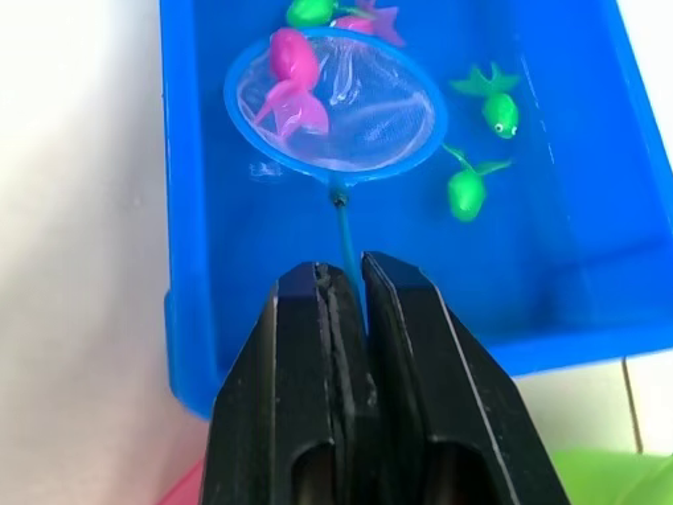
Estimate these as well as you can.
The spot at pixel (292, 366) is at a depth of 6.2 centimeters.
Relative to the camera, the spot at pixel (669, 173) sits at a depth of 21.3 centimeters.
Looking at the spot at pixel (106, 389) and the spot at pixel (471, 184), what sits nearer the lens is the spot at pixel (106, 389).
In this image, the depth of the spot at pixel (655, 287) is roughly 21.6 centimeters.
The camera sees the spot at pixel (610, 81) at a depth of 22.6 centimeters.
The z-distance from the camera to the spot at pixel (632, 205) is 22.2 centimeters.
